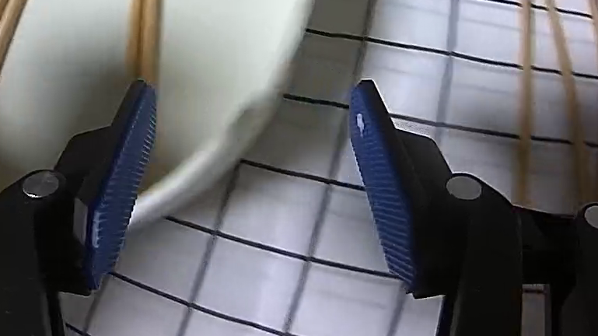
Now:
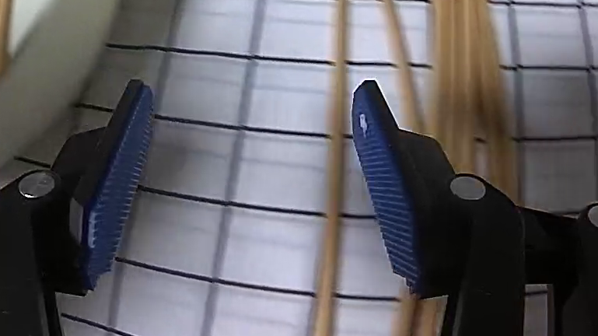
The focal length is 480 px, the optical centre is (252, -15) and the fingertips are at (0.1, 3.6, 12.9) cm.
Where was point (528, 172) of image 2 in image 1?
out of view
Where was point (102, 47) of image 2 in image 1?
[275, 96]
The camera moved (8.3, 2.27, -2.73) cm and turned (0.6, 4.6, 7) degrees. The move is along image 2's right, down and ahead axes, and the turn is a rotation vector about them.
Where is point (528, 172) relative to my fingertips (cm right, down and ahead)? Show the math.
In image 1: out of view, so can't triangulate
Depth ≈ 19.2 cm
Right of the camera ≈ 13.4 cm
Down from the camera ≈ 9.1 cm
Offset = (right, down, depth) − fingertips = (13.4, 9.1, 19.2) − (0.1, 3.6, 12.9) = (13.3, 5.5, 6.3) cm
If I closed now, would that point be between the fingertips? no
